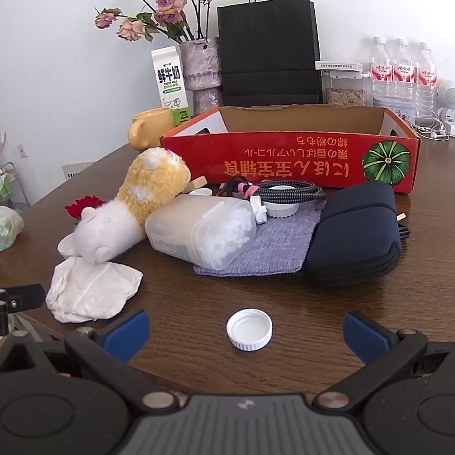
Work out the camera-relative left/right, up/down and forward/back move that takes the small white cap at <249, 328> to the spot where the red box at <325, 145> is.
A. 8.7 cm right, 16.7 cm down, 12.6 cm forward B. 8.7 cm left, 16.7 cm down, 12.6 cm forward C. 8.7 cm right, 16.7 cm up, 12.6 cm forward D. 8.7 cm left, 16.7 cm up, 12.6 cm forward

C

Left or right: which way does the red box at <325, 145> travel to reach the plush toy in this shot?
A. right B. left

B

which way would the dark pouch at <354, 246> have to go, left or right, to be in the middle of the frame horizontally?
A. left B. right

A

